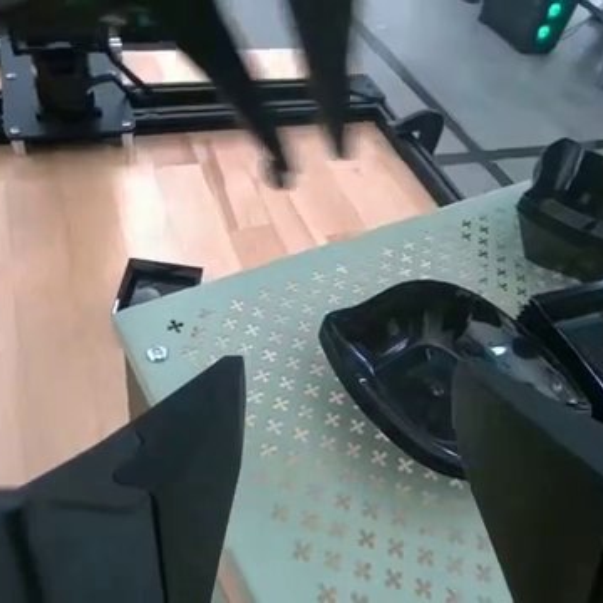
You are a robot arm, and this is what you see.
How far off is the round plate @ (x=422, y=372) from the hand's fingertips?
136 mm.
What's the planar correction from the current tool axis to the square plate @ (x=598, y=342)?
136 mm to the right, 56 mm down.
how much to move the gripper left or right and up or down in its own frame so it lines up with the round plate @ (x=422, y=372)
45 mm to the right, 58 mm down.
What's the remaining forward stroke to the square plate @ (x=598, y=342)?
141 mm.
